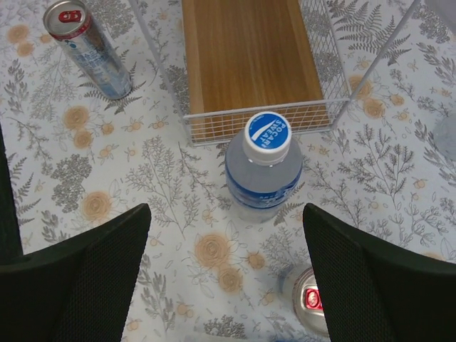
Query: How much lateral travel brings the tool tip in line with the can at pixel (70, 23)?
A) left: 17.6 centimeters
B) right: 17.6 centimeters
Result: A)
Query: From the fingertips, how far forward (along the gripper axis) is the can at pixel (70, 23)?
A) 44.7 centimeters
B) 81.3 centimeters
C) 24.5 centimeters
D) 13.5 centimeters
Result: C)
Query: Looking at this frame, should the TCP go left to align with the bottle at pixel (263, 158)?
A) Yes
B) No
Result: B)
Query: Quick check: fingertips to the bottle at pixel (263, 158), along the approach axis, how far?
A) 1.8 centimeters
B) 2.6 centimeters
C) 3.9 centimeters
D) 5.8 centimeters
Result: C)
